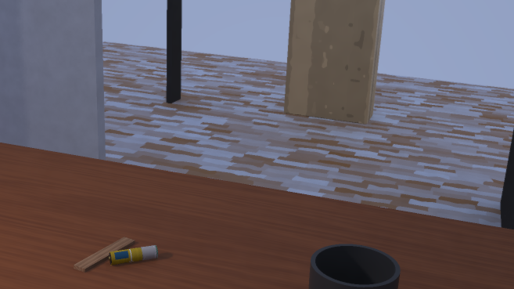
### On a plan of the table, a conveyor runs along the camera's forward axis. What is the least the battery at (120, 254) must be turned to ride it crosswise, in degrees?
23

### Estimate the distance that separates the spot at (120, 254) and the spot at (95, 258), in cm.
3

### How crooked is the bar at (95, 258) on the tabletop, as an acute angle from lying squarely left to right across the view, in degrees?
61

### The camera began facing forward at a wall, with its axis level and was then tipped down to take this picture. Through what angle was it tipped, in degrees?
18

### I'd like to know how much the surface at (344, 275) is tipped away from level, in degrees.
88

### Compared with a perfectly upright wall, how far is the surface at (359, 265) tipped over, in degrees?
1

